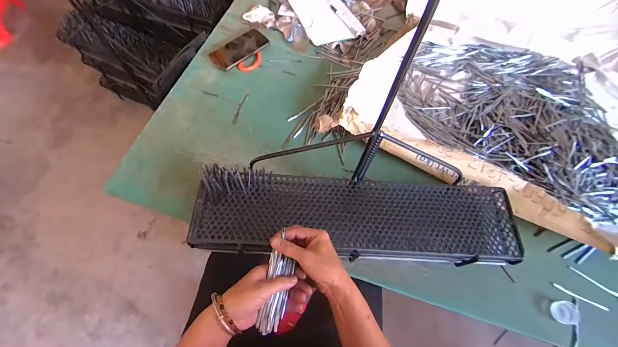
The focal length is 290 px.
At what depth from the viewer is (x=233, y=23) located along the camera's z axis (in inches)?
34.52

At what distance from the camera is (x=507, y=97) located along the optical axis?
0.790 metres

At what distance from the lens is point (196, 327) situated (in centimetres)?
38.9

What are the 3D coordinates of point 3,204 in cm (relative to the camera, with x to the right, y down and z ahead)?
(-136.6, 13.7, 130.1)

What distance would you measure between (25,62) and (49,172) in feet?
2.824

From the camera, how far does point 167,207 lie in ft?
2.025

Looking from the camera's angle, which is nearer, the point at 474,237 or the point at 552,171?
the point at 474,237

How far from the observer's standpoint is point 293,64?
32.65 inches

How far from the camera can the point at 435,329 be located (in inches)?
43.03

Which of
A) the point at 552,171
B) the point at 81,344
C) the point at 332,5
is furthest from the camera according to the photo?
the point at 81,344

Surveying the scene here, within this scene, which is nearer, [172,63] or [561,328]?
[561,328]

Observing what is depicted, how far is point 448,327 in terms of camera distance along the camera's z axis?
3.508 feet

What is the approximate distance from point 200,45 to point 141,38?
51.5 centimetres

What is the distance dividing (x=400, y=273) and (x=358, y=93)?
408mm

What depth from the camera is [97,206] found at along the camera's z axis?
4.176ft

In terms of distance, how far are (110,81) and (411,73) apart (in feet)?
4.666

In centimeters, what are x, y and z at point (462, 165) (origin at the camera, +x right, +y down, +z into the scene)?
(33.2, -1.7, 62.9)

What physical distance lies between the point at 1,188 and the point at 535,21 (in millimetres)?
2256

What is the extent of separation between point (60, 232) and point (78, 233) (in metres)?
0.087

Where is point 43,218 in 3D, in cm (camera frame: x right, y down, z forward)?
(-115.0, 19.5, 126.3)

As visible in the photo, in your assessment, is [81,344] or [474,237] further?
[81,344]

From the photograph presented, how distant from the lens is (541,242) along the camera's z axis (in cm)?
64.0

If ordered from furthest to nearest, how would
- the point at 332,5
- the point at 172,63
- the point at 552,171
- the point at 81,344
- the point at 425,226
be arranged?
the point at 81,344 → the point at 332,5 → the point at 172,63 → the point at 552,171 → the point at 425,226
